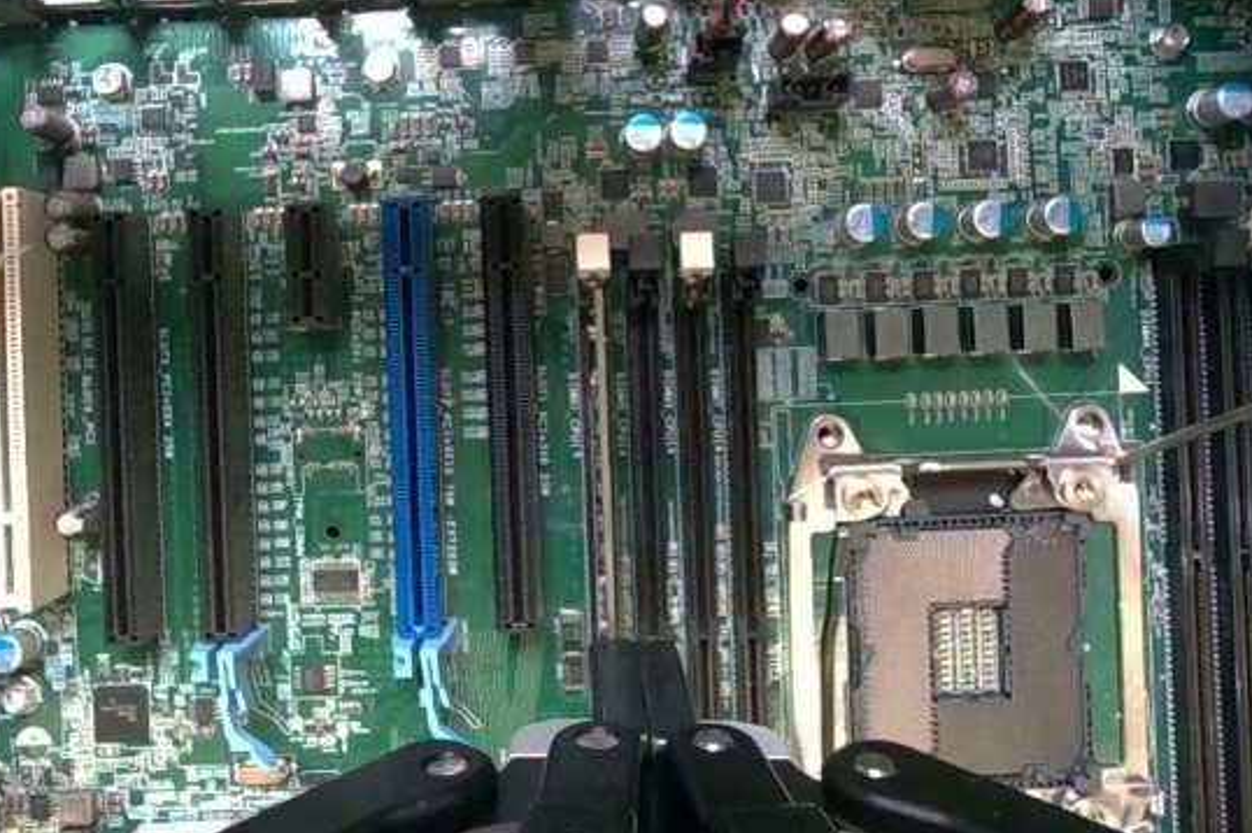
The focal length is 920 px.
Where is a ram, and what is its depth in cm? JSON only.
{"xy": [596, 459], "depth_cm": 19.5}
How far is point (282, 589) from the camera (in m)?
0.197
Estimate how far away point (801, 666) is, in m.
0.195
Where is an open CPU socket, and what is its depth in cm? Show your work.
Position in the image: (973, 643)
Edge pixels: (789, 631), (1143, 619)
Apparent span = sqrt((1143 - 789)^2 + (631 - 619)^2) = 354 px
Physical span ≈ 7.7 cm
Distance = focal length * physical span / apparent span = 920 * 7.7 / 354 = 20.0 cm
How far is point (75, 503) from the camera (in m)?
0.193
